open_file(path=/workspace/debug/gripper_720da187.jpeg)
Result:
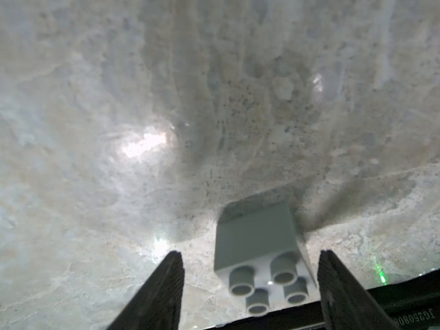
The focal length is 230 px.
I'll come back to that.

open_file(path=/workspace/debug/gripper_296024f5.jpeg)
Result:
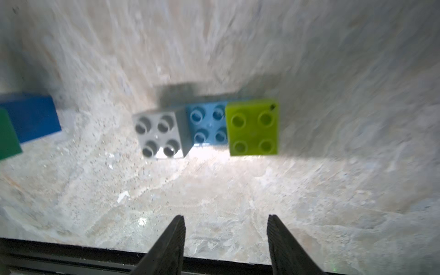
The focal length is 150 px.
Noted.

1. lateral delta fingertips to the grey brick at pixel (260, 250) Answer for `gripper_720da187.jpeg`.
Right: 0.4 centimeters
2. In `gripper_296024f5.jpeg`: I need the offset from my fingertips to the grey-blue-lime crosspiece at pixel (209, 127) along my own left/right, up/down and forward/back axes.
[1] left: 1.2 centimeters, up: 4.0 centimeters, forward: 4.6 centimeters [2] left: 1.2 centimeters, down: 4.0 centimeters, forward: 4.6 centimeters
1
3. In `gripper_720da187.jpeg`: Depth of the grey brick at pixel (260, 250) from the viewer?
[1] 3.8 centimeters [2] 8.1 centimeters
2
